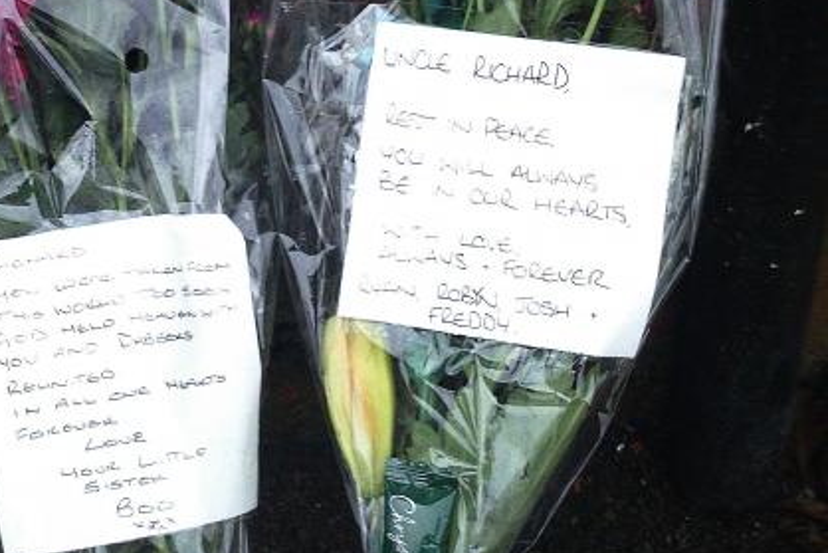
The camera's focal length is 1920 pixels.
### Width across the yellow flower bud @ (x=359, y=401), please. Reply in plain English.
My estimate is 3.2 centimeters.

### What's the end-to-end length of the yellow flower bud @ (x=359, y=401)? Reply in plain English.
Maybe 8.9 centimeters.

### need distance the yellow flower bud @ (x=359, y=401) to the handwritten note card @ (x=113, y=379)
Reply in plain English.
My estimate is 12.0 centimeters.

